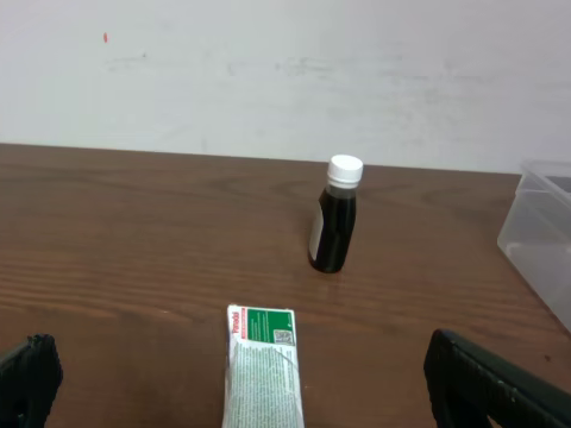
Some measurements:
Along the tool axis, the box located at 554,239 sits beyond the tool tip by 24.0 centimeters.
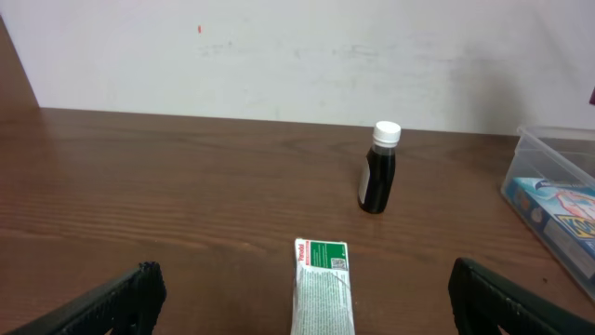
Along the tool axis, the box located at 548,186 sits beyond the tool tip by 25.2 centimeters.
